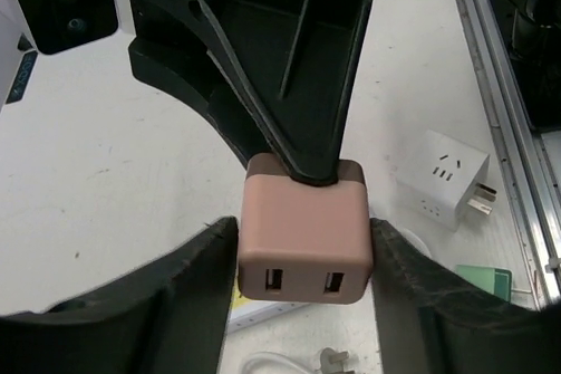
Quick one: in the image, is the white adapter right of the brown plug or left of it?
right
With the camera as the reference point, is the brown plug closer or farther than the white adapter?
closer
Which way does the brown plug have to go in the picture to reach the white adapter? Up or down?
up
